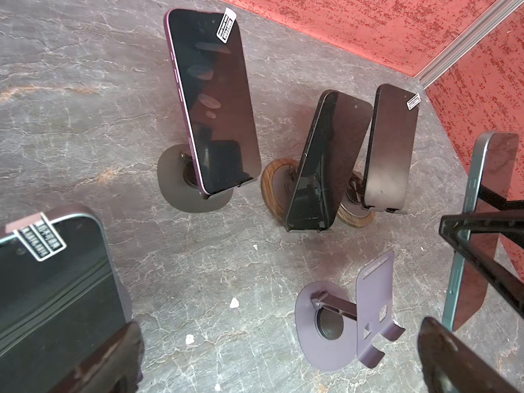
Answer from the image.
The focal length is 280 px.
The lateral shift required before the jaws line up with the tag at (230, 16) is 4.2 cm to the left.
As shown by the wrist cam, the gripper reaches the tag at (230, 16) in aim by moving up.
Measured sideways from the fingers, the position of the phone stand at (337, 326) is 6.5 cm to the right.
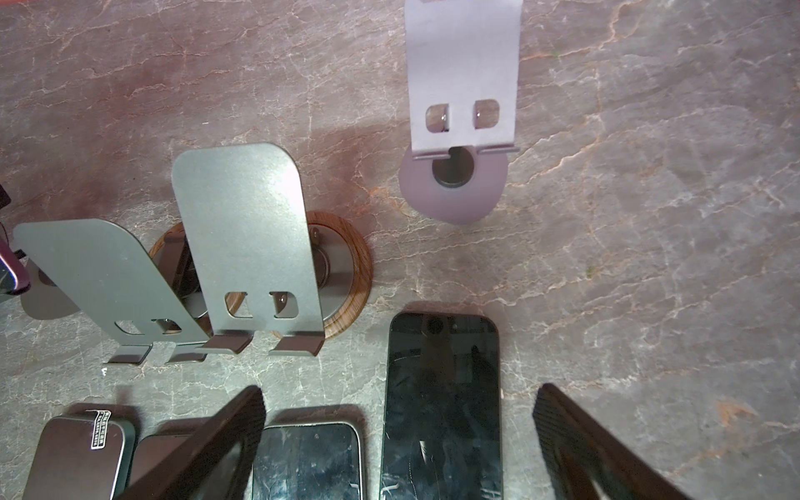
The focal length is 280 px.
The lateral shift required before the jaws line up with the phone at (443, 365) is 3.3 cm to the right.
